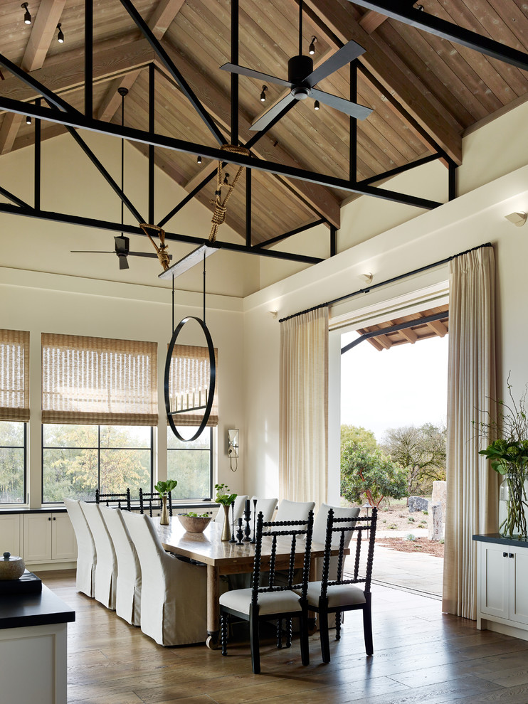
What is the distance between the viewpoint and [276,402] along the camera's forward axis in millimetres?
9352

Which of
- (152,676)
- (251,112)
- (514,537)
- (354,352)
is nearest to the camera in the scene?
(152,676)

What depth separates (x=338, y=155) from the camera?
7.58 meters

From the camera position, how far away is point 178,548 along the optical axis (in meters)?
5.33

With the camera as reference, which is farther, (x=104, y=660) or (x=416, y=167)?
(x=416, y=167)

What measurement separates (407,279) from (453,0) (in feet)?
8.54

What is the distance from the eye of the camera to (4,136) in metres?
8.15

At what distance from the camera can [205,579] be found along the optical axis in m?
5.22

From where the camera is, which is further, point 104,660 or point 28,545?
point 28,545

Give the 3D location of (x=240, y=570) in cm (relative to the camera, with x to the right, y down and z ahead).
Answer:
(-18, 163, 500)

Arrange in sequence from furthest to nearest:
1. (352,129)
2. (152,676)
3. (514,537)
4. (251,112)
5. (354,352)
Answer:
(354,352) → (251,112) → (352,129) → (514,537) → (152,676)

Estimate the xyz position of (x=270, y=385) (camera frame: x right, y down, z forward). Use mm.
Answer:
(96, 482, 9547)

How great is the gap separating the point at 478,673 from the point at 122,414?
600 centimetres

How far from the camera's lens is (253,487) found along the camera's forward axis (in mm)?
9758

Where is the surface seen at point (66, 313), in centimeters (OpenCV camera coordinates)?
(-266, -52, 900)

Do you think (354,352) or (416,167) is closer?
(416,167)

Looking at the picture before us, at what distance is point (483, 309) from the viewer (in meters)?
5.86

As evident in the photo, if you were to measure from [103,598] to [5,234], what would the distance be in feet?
16.2

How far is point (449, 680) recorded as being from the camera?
165 inches

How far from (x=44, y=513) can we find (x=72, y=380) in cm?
173

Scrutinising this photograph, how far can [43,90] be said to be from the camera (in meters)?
4.77

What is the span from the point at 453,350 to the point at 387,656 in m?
2.72

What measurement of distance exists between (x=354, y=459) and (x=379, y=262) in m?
8.86
